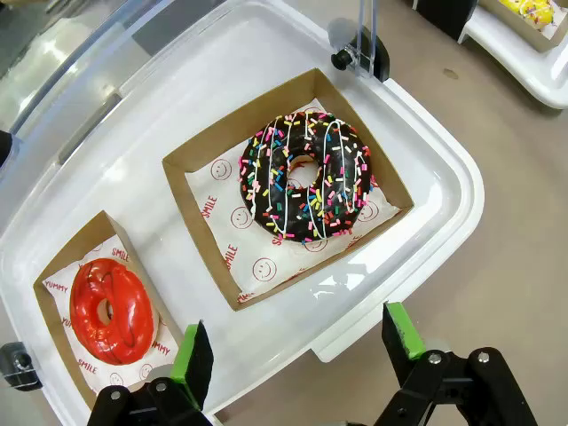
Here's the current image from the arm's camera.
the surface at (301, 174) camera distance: 9 inches
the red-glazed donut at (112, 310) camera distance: 9 inches
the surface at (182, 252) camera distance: 10 inches
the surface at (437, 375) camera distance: 3 inches
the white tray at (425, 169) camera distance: 9 inches
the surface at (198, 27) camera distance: 10 inches
